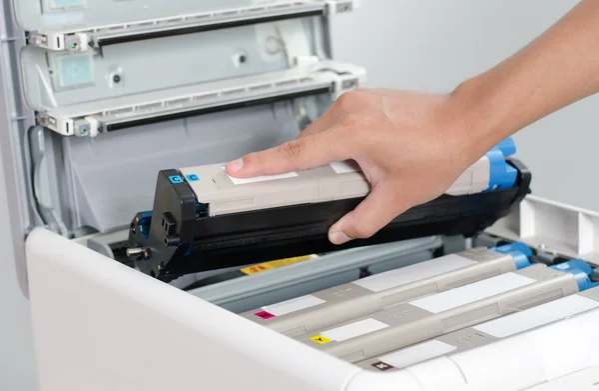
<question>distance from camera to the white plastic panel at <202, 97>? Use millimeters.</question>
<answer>Its depth is about 1213 millimeters.</answer>
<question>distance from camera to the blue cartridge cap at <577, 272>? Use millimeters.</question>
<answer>Its depth is about 1159 millimeters.</answer>
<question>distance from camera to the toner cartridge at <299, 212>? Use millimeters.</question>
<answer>Its depth is about 1089 millimeters.</answer>
